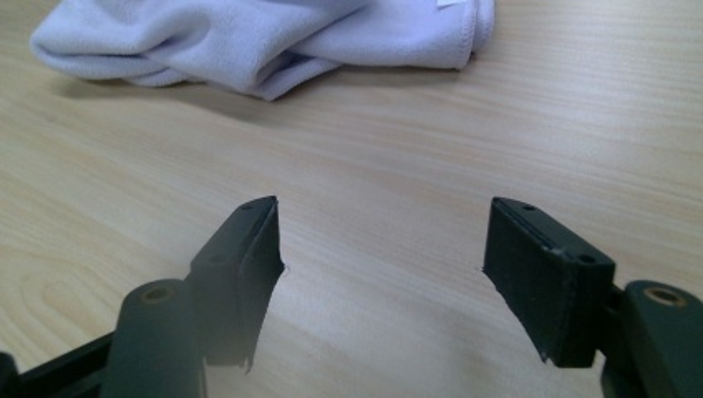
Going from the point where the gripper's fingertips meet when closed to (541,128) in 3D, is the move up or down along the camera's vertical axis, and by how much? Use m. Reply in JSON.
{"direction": "up", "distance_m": 0.045}

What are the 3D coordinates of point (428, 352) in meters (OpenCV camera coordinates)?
(0.028, 0.055, 0.129)

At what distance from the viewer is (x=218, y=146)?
0.205 metres

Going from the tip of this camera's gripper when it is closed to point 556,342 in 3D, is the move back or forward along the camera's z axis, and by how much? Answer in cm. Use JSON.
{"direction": "back", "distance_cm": 4.1}

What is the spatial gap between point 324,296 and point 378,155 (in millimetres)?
79

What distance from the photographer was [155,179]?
194 mm

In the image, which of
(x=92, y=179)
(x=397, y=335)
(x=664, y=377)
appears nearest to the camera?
(x=664, y=377)

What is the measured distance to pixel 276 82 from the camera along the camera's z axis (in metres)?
0.214

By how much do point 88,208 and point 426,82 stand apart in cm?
20.2

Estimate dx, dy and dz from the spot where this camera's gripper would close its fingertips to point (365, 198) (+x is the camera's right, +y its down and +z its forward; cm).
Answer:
(-0.2, -0.9, 6.0)

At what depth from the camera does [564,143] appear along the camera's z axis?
0.586 ft

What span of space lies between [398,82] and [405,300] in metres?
0.138

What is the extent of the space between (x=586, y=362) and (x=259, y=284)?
0.231ft

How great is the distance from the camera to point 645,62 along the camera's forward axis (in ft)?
0.682

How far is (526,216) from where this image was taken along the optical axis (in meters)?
0.086

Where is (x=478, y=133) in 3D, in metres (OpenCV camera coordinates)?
(0.068, -0.035, 0.189)

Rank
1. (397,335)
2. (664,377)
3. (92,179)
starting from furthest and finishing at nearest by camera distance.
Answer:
(92,179) > (397,335) > (664,377)

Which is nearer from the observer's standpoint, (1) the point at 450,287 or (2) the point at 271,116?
(1) the point at 450,287

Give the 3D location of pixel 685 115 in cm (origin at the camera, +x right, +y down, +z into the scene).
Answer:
(17.0, -4.3, 18.1)

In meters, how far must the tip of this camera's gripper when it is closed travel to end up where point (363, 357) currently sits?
0.052

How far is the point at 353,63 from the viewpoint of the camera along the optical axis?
21.9 centimetres

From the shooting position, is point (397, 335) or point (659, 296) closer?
point (659, 296)

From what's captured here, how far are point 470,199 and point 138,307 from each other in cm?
13.9

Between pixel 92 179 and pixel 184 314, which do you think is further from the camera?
pixel 92 179

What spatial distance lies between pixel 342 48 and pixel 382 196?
0.320 feet

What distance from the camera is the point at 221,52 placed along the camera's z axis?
19.6cm

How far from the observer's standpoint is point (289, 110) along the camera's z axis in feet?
0.708
